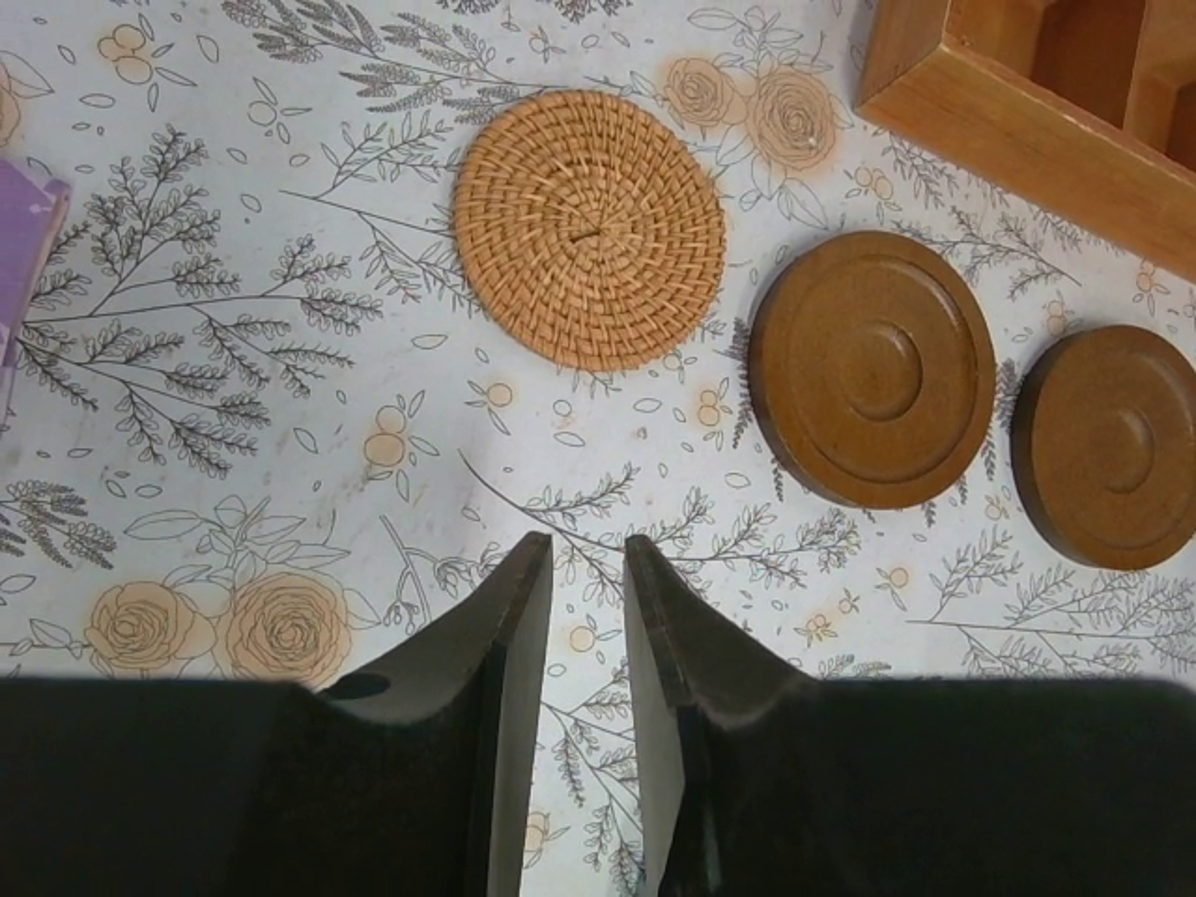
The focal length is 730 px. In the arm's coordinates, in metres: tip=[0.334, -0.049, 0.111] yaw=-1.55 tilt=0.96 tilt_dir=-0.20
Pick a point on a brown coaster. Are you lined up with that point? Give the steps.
Brown coaster: pixel (869, 365)
Spot straight below the gripper: (498, 528)
Error right in the image ≈ 0.144 m
Error up in the image ≈ 0.064 m
Image right, in the arm's axes = (cos(yaw), sin(yaw)) = (cos(-1.55), sin(-1.55)) = (0.021, -1.000)
Image up, in the arm's axes = (-sin(yaw), cos(yaw)) = (1.000, 0.021)
Move = error right × image right + error up × image up = 0.144 × (0.021, -1.000) + 0.064 × (1.000, 0.021) = (0.067, -0.143) m
New position = tip + move = (0.334, -0.049) + (0.067, -0.143) = (0.401, -0.192) m
Distance to move = √(0.067² + (-0.143)²) = 0.158 m
Lined up (within 0.02 m)? 0.158 ≥ 0.02, so no
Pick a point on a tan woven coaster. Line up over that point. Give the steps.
Tan woven coaster: pixel (587, 215)
Spot straight below the gripper: (498, 528)
Error right in the image ≈ 0.028 m
Error up in the image ≈ 0.108 m
Image right, in the arm's axes = (cos(yaw), sin(yaw)) = (cos(-1.55), sin(-1.55)) = (0.021, -1.000)
Image up, in the arm's axes = (-sin(yaw), cos(yaw)) = (1.000, 0.021)
Move = error right × image right + error up × image up = 0.028 × (0.021, -1.000) + 0.108 × (1.000, 0.021) = (0.109, -0.026) m
New position = tip + move = (0.334, -0.049) + (0.109, -0.026) = (0.443, -0.075) m
Distance to move = √(0.109² + (-0.026)²) = 0.112 m
Lined up to begin with (within 0.02 m)? 0.112 ≥ 0.02, so no
